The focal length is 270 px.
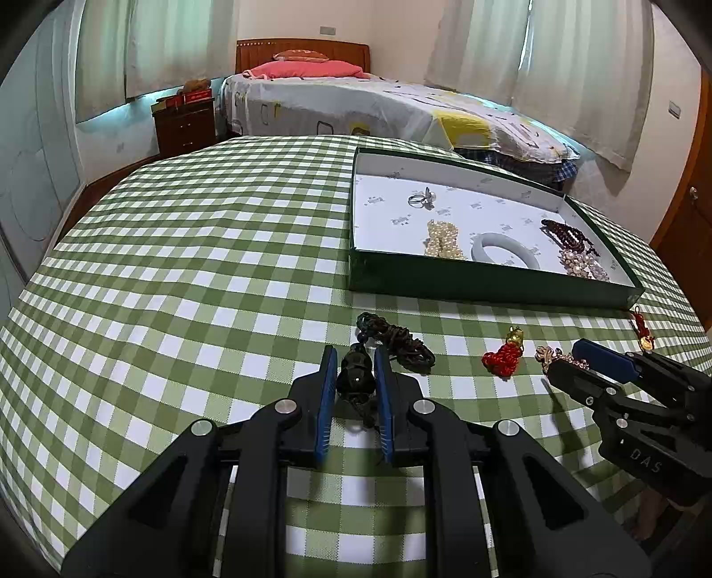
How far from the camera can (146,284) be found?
6.54 inches

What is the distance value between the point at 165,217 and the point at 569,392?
0.374 metres

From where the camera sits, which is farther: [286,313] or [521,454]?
[286,313]

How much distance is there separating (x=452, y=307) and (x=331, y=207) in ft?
0.494

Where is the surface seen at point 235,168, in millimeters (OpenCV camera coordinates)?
(-165, -163, 326)

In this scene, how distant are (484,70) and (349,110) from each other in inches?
58.59

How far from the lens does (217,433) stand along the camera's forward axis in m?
0.064

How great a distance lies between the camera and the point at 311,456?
6.4 cm

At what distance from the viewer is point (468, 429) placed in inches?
2.78

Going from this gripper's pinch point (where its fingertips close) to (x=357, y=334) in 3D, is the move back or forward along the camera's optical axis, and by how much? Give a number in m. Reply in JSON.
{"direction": "forward", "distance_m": 0.028}

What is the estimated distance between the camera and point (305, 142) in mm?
401

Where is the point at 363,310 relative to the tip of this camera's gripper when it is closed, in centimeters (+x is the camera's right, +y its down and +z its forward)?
(0.5, -2.0, 4.1)

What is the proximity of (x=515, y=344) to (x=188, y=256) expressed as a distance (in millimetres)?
247

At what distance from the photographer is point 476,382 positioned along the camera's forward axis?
14.0 cm

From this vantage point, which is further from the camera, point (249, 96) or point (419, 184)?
point (249, 96)

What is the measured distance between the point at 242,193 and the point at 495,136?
2.217 feet

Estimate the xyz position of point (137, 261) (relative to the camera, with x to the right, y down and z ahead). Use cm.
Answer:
(-19.1, -2.2, 18.3)

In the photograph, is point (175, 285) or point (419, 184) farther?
point (419, 184)

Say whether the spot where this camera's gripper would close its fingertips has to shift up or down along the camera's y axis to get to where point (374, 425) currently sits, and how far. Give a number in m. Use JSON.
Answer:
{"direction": "down", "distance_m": 0.032}

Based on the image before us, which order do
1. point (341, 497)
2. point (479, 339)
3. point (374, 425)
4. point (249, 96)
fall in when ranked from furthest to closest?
point (249, 96) > point (479, 339) > point (374, 425) > point (341, 497)

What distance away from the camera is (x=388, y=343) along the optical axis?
142mm

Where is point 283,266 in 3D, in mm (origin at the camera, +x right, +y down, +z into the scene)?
(-53, -14, 193)

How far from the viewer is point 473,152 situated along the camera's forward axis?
590 millimetres

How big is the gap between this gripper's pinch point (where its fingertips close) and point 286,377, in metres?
0.038

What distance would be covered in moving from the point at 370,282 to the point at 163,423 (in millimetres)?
149

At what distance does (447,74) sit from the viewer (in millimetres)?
1545

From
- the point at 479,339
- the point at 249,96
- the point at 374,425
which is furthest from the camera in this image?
the point at 249,96
